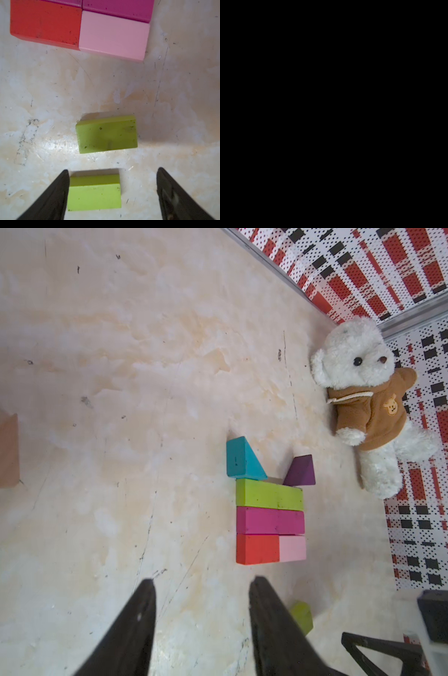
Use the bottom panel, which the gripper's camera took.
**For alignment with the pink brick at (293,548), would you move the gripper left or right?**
right

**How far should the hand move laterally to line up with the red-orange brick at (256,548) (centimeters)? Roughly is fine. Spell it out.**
right six centimetres

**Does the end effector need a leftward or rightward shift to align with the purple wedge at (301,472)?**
right

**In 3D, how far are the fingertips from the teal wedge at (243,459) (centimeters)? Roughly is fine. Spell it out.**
nineteen centimetres

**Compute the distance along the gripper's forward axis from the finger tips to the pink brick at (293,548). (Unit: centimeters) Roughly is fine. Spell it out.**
eighteen centimetres

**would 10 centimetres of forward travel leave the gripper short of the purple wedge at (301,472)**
yes

